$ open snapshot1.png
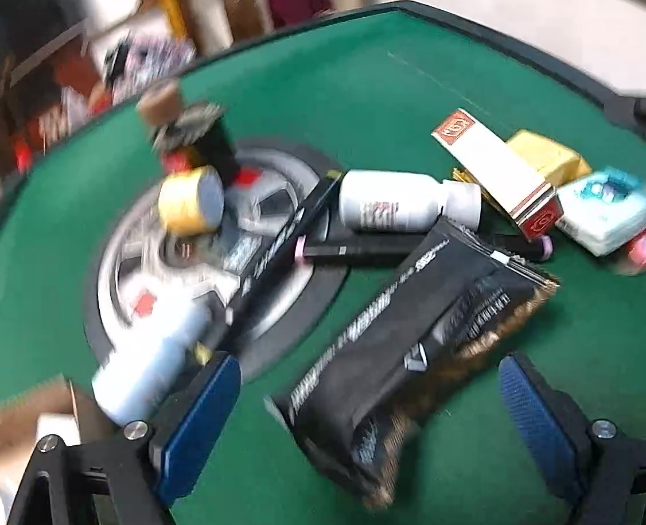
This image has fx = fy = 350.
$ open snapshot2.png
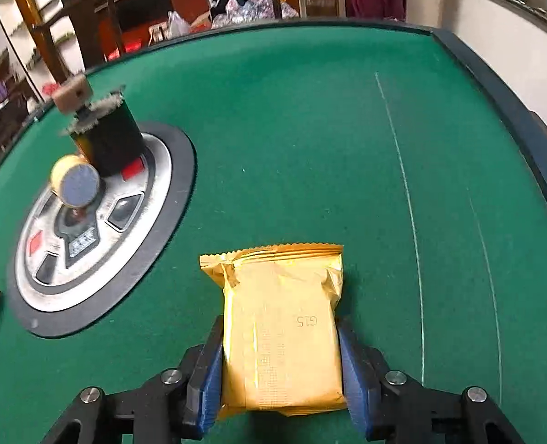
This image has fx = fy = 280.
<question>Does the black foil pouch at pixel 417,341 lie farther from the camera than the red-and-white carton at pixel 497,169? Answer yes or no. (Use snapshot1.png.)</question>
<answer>No.</answer>
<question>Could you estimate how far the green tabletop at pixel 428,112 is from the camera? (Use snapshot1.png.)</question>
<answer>291 mm.</answer>
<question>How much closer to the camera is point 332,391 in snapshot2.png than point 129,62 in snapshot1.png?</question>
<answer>1257 mm.</answer>
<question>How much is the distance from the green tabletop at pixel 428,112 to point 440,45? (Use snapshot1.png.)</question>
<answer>196 mm.</answer>
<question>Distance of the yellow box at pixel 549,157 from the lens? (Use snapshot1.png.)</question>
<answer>187 mm.</answer>
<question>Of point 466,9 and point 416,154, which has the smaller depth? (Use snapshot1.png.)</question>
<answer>Point 416,154.</answer>
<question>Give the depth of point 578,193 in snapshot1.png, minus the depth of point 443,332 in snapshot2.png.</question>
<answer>52 mm.</answer>
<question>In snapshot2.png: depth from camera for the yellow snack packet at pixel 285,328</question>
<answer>104 mm.</answer>
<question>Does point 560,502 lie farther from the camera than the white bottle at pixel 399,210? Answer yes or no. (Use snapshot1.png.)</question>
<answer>No.</answer>
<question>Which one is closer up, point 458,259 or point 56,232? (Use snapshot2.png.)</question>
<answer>Point 458,259.</answer>
